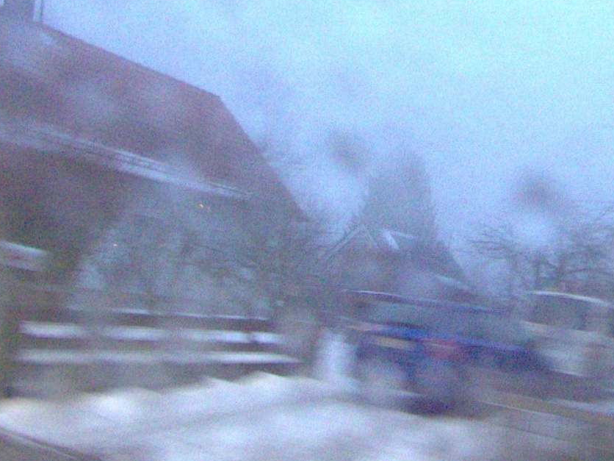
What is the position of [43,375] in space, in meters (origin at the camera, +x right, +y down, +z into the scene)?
(-2.44, 1.36, 7.44)

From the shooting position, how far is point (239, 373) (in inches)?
368

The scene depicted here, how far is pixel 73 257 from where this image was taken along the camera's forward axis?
14.0 m

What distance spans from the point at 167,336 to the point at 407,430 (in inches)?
111

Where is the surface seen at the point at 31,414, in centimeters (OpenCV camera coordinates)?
(-246, 165, 717)

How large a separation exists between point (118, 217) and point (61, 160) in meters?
1.25

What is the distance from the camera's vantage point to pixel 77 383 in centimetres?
765

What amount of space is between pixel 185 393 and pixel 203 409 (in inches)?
25.4

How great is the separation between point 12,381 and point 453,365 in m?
4.62

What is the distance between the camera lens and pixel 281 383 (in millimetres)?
9711

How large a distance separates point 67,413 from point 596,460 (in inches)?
201

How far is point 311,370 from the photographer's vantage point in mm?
10403

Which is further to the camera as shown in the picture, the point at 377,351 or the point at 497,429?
the point at 377,351

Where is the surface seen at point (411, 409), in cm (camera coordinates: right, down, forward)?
(131, 218, 899)

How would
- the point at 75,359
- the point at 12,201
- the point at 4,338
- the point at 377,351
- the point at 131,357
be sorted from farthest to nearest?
the point at 12,201, the point at 377,351, the point at 131,357, the point at 75,359, the point at 4,338

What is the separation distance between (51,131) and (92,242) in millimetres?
1893

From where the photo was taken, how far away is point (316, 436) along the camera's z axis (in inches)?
282

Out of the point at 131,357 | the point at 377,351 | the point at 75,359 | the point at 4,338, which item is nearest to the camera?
the point at 4,338

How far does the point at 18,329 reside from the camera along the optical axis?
734cm

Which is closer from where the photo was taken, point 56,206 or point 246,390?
point 246,390

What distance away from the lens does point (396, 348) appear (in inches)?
352

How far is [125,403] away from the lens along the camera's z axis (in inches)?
305
